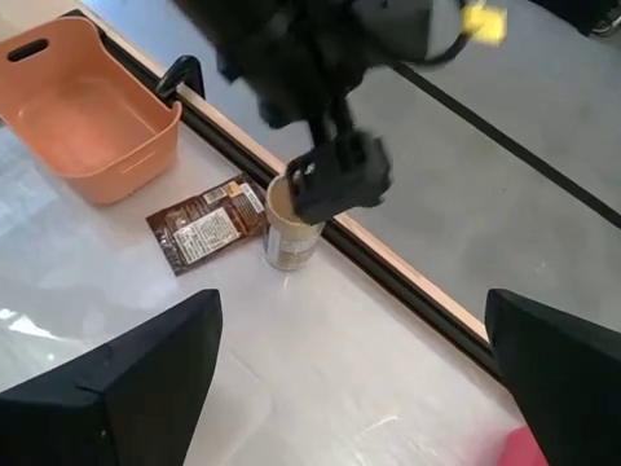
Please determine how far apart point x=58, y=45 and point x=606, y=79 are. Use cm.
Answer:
245.6
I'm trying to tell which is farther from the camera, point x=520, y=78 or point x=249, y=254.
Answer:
point x=520, y=78
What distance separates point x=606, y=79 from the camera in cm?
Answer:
207.9
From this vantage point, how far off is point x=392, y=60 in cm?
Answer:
23.1
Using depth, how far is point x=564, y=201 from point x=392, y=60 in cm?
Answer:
176.4
